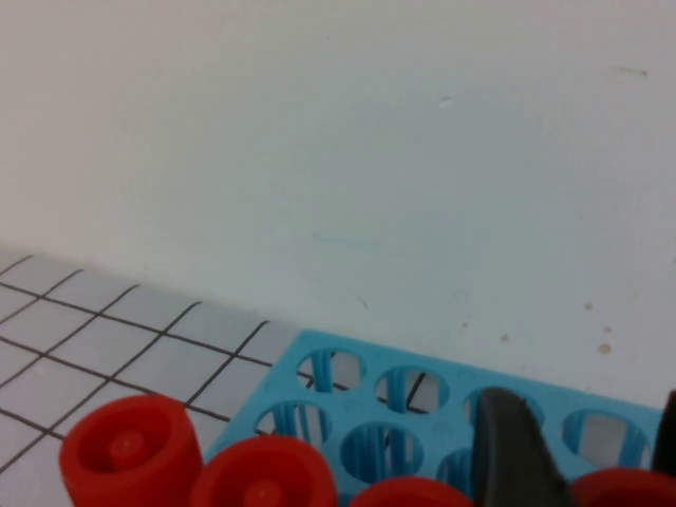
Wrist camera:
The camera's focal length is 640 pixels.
the spot at [539, 126] or the spot at [206, 155] farther away = the spot at [206, 155]
depth of the spot at [145, 358] = 33.2 cm
the spot at [147, 36] observed depth = 29.4 cm
depth reading for the spot at [180, 145] = 32.0 cm
the spot at [132, 76] z distance from camera = 31.1 cm
the spot at [300, 162] observed depth = 29.2 cm
